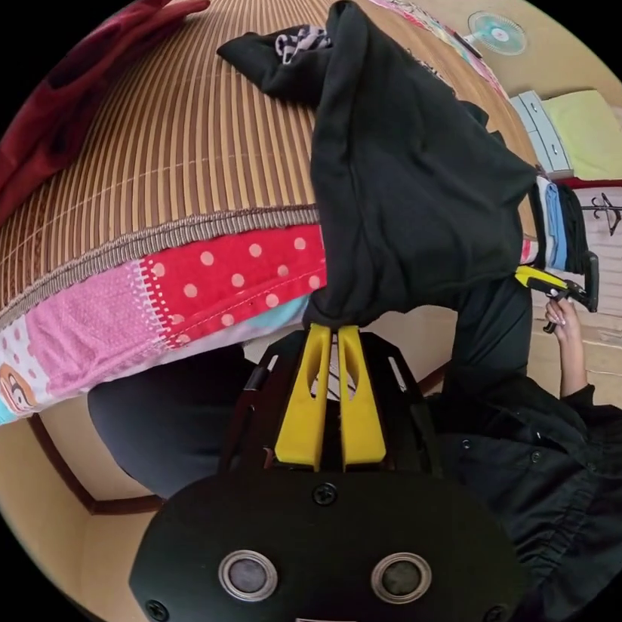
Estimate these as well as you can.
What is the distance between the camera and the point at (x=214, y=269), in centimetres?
14.4cm
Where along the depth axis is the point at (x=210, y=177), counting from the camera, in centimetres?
13.1cm
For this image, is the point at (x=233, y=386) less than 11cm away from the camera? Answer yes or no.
no
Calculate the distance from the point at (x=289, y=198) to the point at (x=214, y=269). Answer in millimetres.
75mm
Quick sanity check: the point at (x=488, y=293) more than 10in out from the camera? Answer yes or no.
yes
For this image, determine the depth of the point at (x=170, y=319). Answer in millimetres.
141mm
